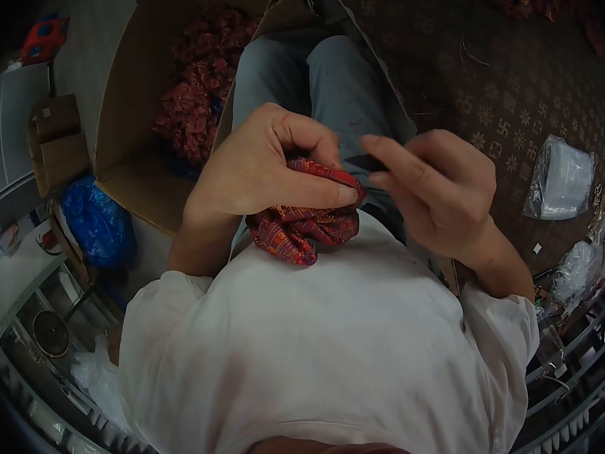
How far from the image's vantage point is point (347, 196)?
14.3 cm

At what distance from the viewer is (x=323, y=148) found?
0.14 metres

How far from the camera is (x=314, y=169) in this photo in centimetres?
13.9

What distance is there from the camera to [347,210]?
17.0 centimetres

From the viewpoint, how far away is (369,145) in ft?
0.43

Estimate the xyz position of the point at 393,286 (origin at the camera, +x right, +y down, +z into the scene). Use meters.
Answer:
(0.072, 0.047, 0.171)

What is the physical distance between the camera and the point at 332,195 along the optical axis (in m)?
0.14

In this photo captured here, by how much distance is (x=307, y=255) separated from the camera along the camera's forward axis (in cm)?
16.5

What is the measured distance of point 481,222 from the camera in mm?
109

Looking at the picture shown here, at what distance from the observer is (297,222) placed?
0.16m

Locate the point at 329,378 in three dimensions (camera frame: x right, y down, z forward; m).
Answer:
(0.017, 0.103, 0.132)
